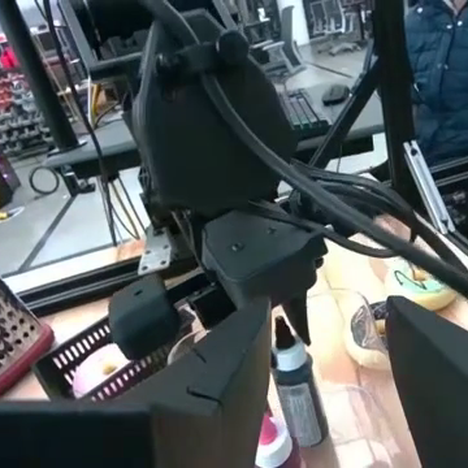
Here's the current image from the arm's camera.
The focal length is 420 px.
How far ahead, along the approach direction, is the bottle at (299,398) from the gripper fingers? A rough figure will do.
16cm from the fingertips.
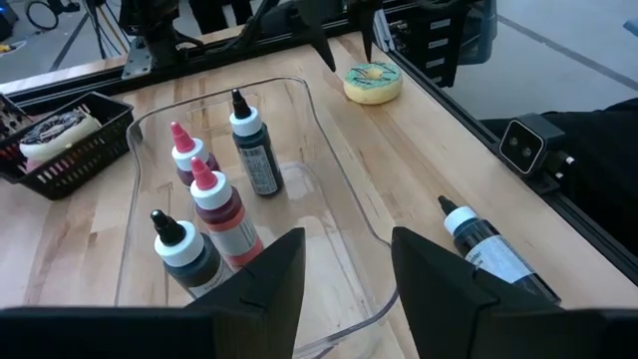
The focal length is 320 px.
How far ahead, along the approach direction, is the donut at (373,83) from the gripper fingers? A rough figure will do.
36cm from the fingertips.
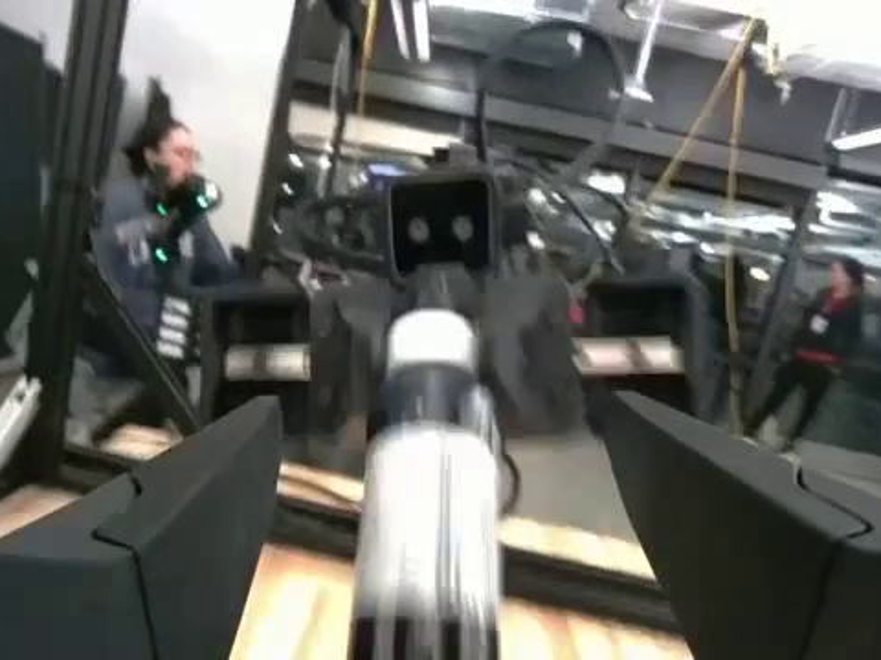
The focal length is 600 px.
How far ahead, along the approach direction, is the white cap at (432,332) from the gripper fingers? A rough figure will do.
5cm from the fingertips.
